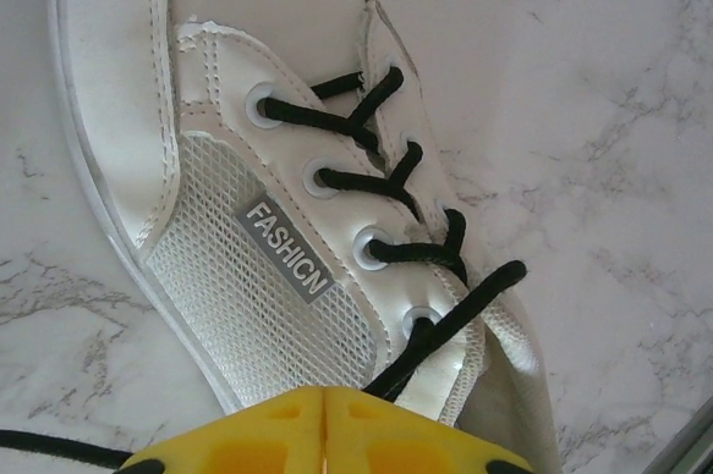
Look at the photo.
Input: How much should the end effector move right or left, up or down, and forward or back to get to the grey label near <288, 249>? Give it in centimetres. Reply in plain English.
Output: About 0.9 cm to the left, 2.3 cm up and 2.6 cm forward.
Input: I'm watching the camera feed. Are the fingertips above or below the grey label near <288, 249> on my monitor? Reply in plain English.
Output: The fingertips appear below the grey label near <288, 249> in the image.
